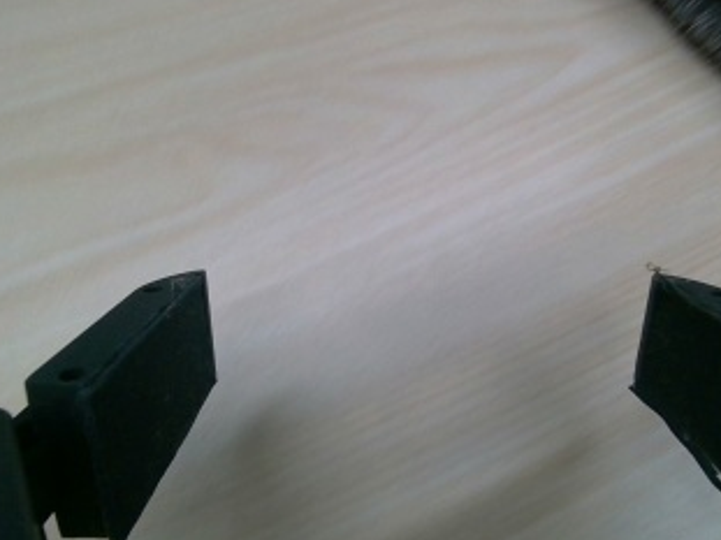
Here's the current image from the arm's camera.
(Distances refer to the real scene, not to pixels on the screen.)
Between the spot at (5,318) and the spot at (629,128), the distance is 7.0in.
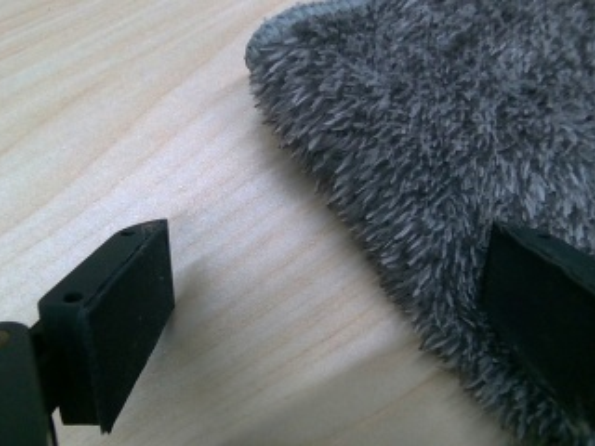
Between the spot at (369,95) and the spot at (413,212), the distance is 1.2in.
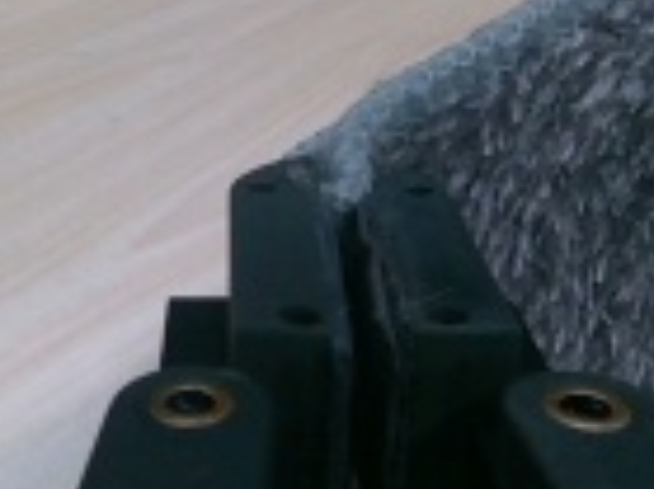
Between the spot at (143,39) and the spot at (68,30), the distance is 1.0in.
